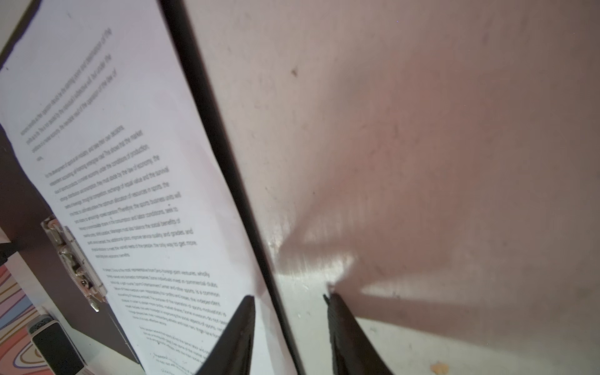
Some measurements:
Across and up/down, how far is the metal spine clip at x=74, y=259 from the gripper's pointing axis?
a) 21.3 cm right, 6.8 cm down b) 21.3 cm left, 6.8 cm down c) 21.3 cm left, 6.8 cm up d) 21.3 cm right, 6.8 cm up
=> b
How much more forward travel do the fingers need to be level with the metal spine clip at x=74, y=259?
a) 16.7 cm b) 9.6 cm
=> b
